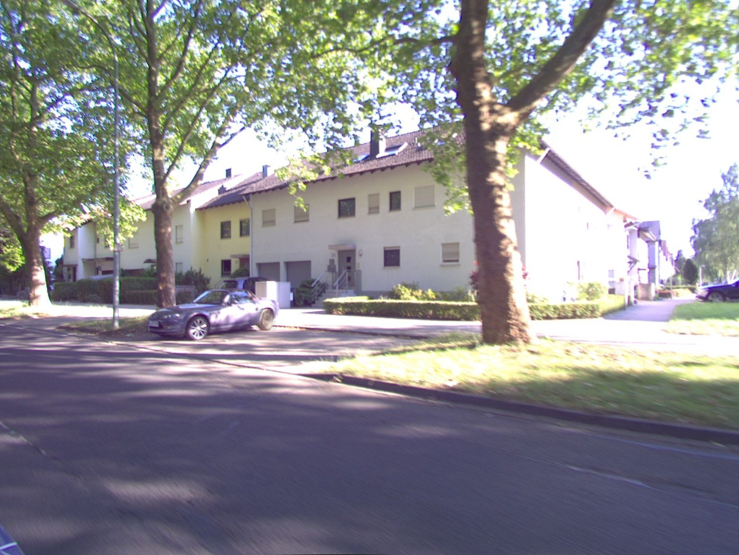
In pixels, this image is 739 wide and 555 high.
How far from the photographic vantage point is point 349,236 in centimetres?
2447

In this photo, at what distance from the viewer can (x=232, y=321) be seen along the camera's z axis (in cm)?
1231

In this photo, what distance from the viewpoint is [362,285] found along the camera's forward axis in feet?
78.6

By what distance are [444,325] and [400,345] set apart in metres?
4.17

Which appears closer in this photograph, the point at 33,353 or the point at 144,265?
the point at 33,353

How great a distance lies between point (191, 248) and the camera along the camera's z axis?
33188mm

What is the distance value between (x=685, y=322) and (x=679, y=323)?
0.69 m

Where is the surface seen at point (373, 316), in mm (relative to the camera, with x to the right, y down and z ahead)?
(130, 1445, 17562)

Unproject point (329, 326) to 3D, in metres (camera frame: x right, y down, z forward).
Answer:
(-1.27, 1.46, 14.16)

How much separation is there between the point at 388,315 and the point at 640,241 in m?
44.4

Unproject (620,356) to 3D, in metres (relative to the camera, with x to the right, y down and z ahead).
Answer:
(4.03, 1.24, 7.78)

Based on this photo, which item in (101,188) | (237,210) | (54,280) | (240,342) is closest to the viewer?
(240,342)

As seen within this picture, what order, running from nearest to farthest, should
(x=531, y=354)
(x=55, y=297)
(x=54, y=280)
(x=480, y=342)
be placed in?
(x=531, y=354)
(x=480, y=342)
(x=55, y=297)
(x=54, y=280)

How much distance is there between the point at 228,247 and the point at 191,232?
3387 mm

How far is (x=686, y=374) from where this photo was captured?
6.42 m

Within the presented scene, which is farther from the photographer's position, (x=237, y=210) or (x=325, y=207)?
(x=237, y=210)

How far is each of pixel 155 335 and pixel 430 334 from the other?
702 centimetres

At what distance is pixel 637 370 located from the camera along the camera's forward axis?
6.73m

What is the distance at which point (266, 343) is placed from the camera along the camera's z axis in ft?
36.3

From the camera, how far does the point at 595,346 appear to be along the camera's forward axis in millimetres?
9497

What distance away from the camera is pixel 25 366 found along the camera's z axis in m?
8.04

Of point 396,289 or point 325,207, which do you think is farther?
point 325,207

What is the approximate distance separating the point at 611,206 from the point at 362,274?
69.8ft
